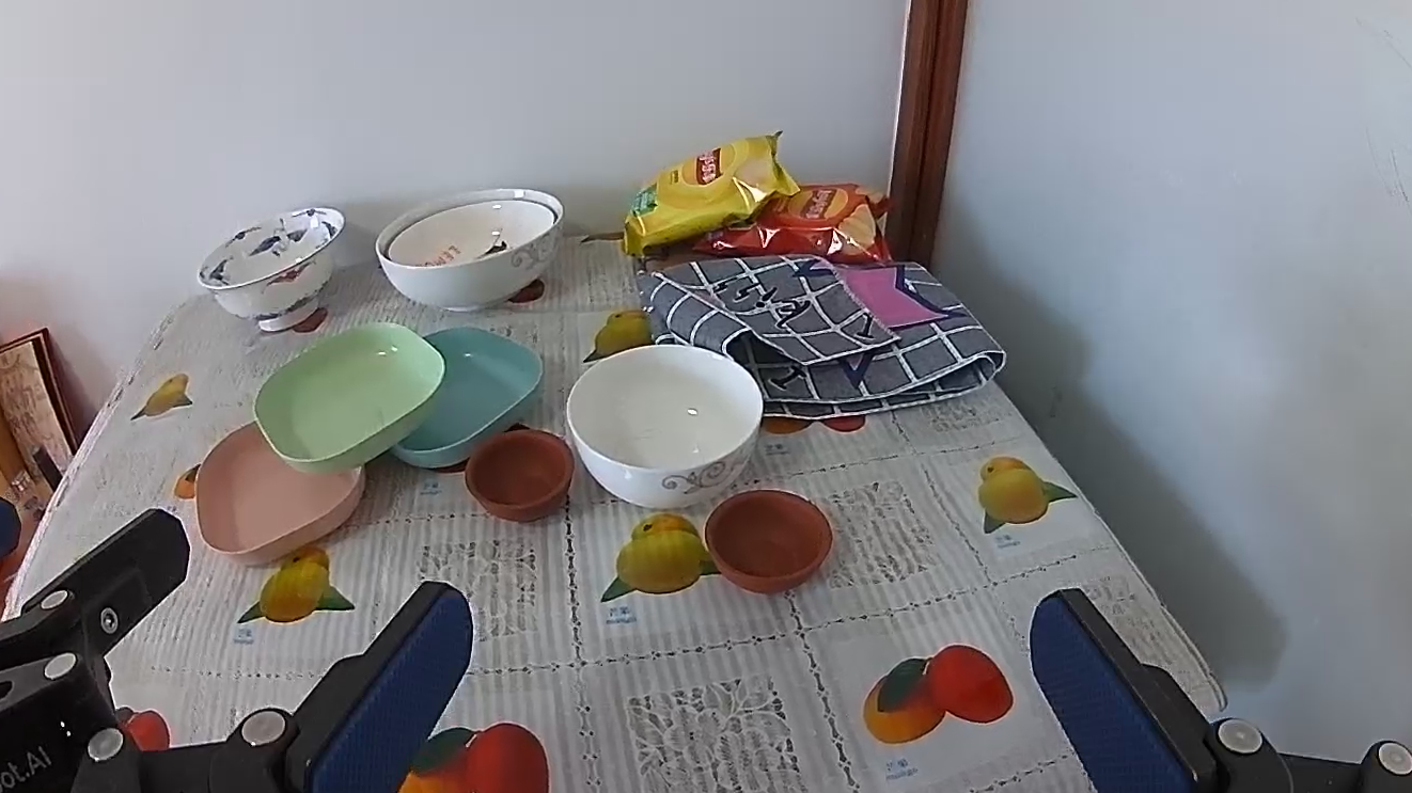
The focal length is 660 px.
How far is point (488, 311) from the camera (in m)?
0.60
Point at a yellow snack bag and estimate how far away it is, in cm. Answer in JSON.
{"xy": [718, 188], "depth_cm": 62.6}
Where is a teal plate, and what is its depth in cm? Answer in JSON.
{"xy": [492, 376], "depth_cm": 51.3}
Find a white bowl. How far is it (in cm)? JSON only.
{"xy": [664, 424], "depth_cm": 45.1}
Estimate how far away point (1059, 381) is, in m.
0.64
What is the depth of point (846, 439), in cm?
47.9
